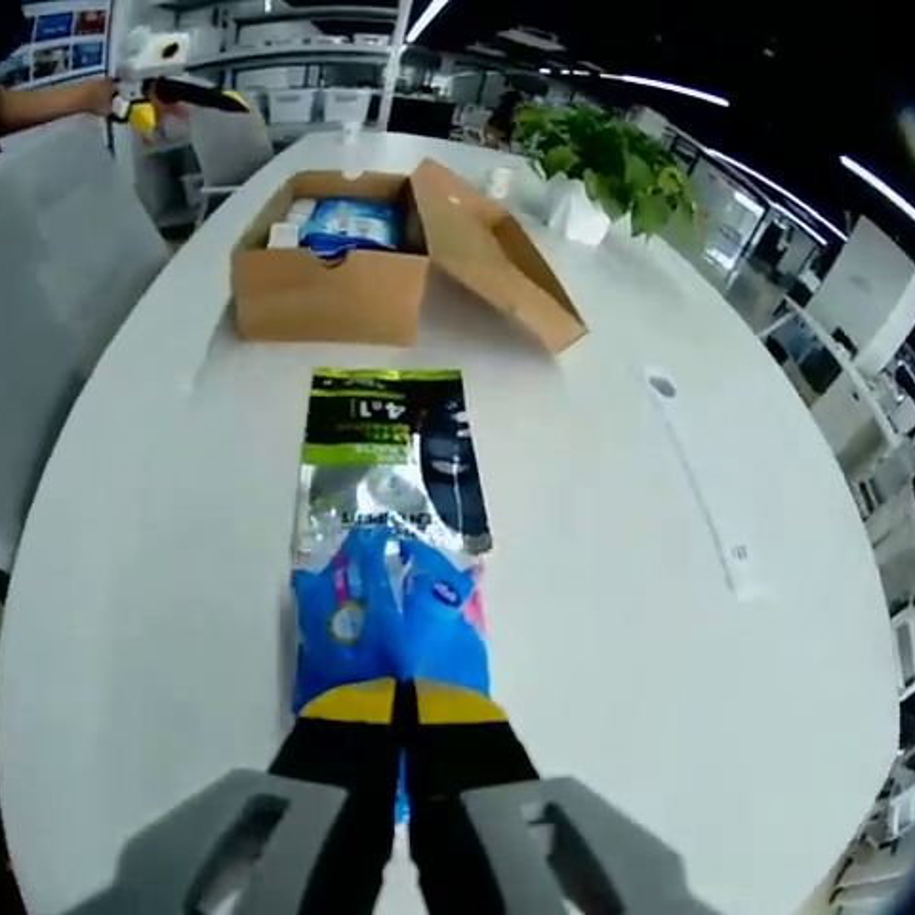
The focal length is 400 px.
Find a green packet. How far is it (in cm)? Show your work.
Pixel: (389, 452)
Edges: (302, 467), (475, 459)
Size in pixels = √((475 − 302)² + (467 − 459)²) = 173 px
Physical size ≈ 11.7 cm
Distance = focal length × physical size ÷ size in pixels = 400 × 11.7 ÷ 173 = 27.1 cm
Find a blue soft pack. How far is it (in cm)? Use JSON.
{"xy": [342, 223], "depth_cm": 39.9}
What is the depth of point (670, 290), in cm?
60.2
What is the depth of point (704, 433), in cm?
36.0
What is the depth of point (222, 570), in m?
0.21
